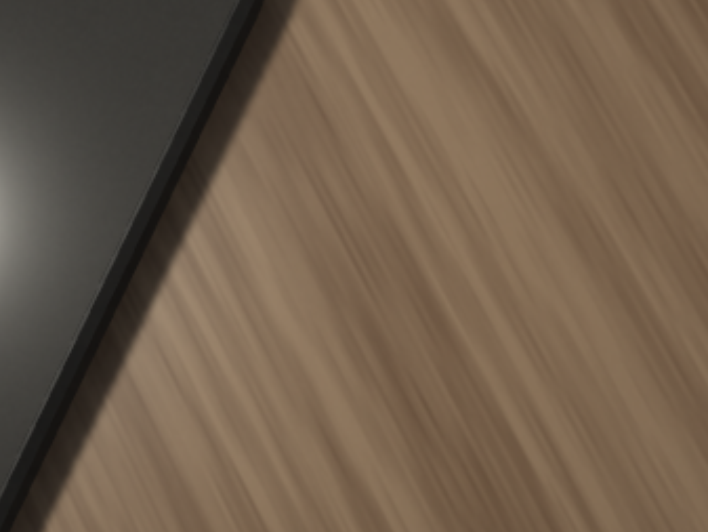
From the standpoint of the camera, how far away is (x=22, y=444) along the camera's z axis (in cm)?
12.5

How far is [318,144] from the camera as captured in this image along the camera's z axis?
132 millimetres

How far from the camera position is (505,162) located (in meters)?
0.13

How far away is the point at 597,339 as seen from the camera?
129 mm

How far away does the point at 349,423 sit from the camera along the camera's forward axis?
131mm

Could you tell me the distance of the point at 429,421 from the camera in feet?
0.43

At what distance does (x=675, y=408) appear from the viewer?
128mm

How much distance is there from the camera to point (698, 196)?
128 mm
